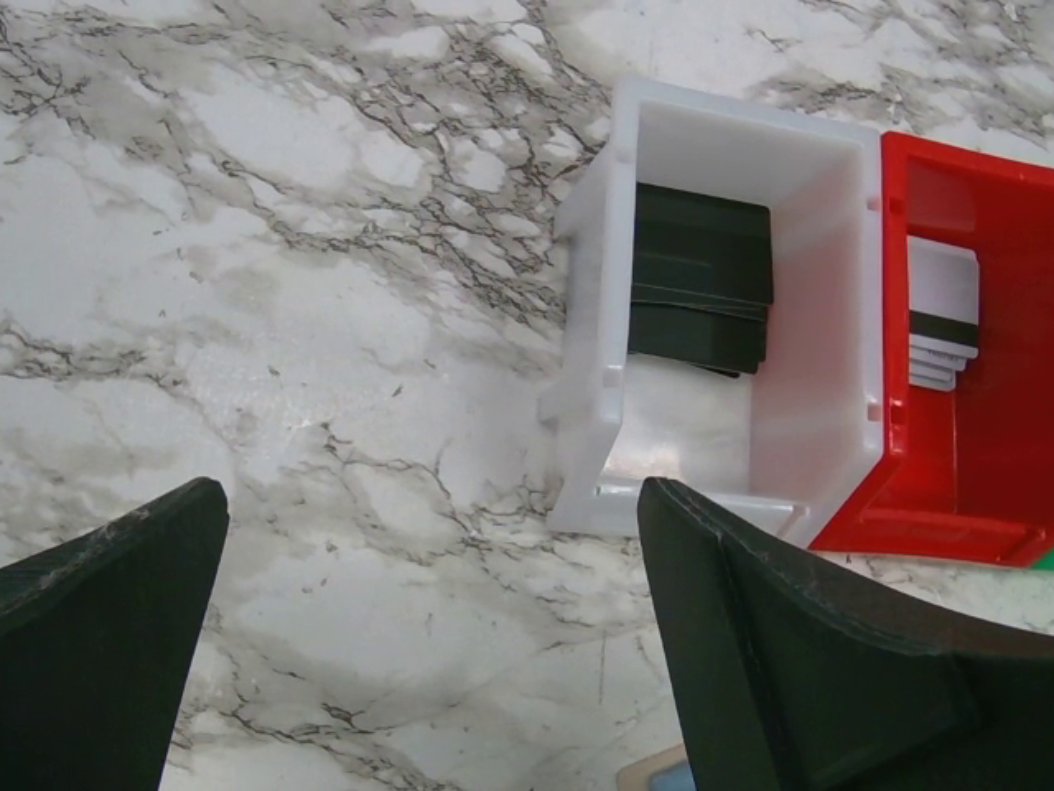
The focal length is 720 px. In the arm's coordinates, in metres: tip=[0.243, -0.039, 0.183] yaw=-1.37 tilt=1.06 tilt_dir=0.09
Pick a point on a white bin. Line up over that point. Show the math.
White bin: pixel (769, 437)
Going straight down, the gripper lands at: (377, 516)
Offset right in the picture ~ 0.183 m
Offset up in the picture ~ 0.036 m
Picture right, in the arm's axes = (cos(yaw), sin(yaw)) = (cos(-1.37), sin(-1.37)) = (0.199, -0.980)
Picture up, in the arm's axes = (-sin(yaw), cos(yaw)) = (0.980, 0.199)
Move = offset right * picture right + offset up * picture up = 0.183 * (0.199, -0.980) + 0.036 * (0.980, 0.199) = (0.072, -0.172) m
New position = tip + move = (0.243, -0.039) + (0.072, -0.172) = (0.315, -0.211) m
Distance to move = sqrt(0.072**2 + (-0.172)**2) = 0.186 m
Lined up to begin with (within 0.02 m)? 0.186 >= 0.02, so no
